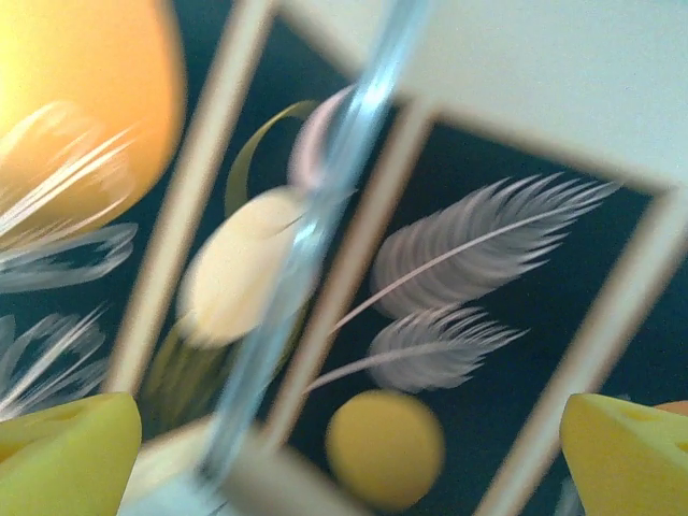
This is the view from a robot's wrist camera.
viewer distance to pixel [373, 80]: 0.626 m
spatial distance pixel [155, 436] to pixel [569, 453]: 0.668 m
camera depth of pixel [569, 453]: 0.093 m
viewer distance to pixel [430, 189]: 0.621 m
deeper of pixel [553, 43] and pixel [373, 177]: pixel [373, 177]
